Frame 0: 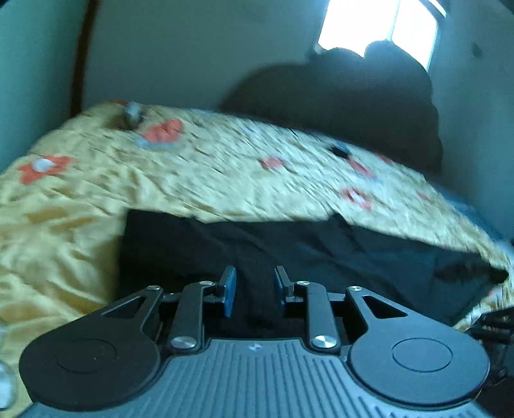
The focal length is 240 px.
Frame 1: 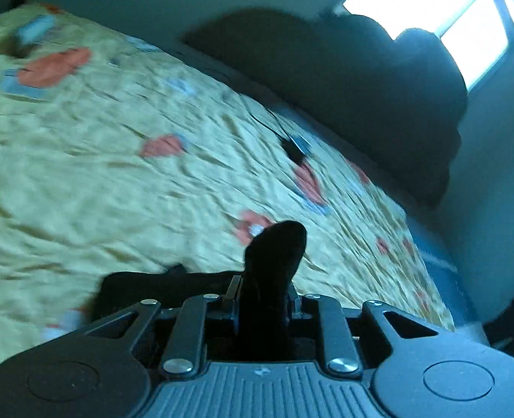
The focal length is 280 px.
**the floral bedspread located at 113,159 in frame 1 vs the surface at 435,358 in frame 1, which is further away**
The floral bedspread located at 113,159 in frame 1.

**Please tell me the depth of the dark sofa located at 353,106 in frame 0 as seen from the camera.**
125.6 centimeters.

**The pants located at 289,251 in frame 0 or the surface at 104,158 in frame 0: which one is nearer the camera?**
The pants located at 289,251 in frame 0.

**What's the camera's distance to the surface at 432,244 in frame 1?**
136.1 centimeters.

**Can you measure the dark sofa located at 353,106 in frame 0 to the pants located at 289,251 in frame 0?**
133.3 centimeters.

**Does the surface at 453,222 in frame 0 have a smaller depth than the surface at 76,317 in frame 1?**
Nope.

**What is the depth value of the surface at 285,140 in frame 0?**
69.3 centimeters.

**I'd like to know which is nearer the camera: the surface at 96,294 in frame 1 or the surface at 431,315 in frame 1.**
The surface at 96,294 in frame 1.

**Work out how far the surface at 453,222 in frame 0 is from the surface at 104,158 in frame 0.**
96.1 centimeters.

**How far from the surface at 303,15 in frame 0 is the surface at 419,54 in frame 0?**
105.3 centimeters.

